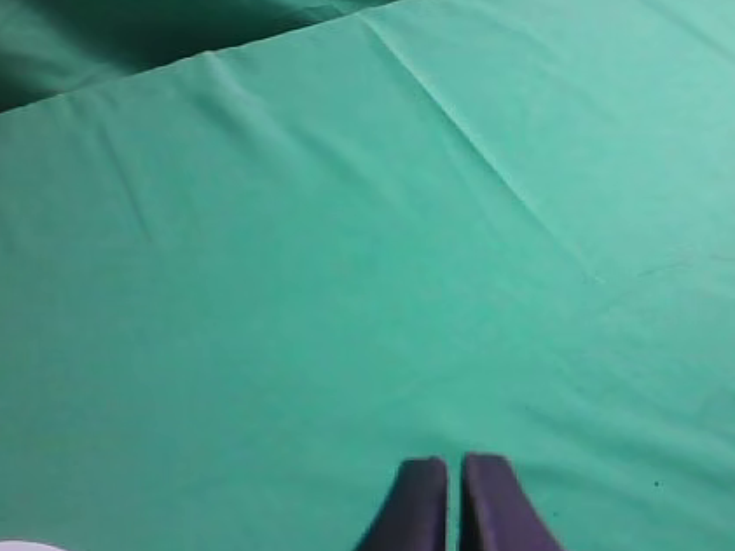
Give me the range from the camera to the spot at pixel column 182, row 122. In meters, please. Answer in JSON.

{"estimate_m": 0.64}

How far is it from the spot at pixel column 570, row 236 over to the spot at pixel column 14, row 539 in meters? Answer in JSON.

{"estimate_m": 0.35}

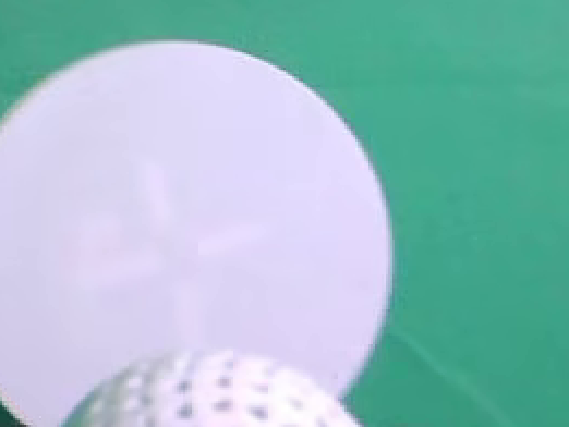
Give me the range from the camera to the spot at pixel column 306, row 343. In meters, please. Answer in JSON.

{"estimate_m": 0.29}

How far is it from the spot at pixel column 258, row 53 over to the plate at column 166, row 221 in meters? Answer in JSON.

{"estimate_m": 0.06}

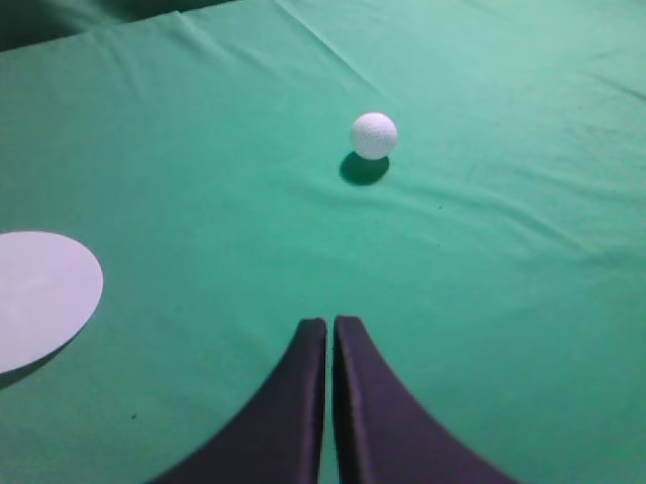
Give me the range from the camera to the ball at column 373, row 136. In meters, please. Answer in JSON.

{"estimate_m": 0.41}

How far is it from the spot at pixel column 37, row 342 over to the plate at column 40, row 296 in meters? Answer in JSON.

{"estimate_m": 0.04}

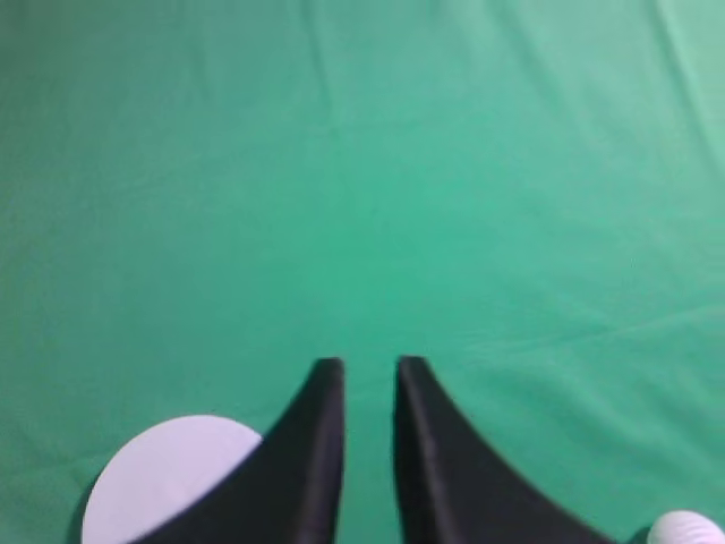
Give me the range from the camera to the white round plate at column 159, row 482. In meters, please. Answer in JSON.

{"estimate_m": 0.33}

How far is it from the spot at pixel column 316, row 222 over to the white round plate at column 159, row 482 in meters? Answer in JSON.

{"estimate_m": 0.18}

